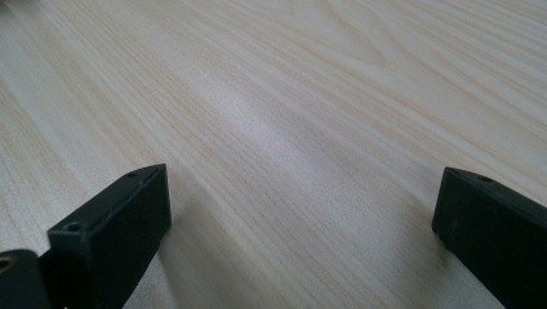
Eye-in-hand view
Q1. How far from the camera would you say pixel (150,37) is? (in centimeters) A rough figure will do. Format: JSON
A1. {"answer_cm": 14}

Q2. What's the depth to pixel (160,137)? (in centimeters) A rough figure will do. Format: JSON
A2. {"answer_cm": 11}

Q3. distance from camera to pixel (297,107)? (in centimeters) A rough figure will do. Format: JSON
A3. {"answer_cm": 12}

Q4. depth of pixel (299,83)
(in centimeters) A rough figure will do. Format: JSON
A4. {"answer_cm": 13}

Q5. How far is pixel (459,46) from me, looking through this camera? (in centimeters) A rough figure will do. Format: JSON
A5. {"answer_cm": 14}

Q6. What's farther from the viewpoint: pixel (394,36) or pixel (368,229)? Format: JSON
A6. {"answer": "pixel (394,36)"}

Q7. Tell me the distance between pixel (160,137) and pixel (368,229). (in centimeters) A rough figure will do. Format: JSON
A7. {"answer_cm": 9}

